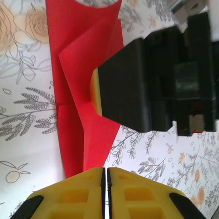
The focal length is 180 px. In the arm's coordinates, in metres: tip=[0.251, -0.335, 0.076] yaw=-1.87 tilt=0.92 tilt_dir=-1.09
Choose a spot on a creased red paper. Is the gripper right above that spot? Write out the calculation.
Creased red paper: pixel (76, 82)
Going straight down, the gripper lands at: (52, 163)
Error right in the picture ~ 0.020 m
Error up in the picture ~ 0.068 m
Picture right, in the arm's axes = (cos(yaw), sin(yaw)) = (cos(-1.87), sin(-1.87)) = (-0.295, -0.956)
Picture up, in the arm's axes = (-sin(yaw), cos(yaw)) = (0.956, -0.295)
Move = error right * picture right + error up * picture up = 0.020 * (-0.295, -0.956) + 0.068 * (0.956, -0.295) = (0.059, -0.039) m
Target = tip + move = (0.251, -0.335) + (0.059, -0.039) = (0.310, -0.374) m
Distance to move = sqrt(0.059**2 + (-0.039)**2) = 0.071 m
Lined up (within 0.02 m)? 0.071 >= 0.02, so no
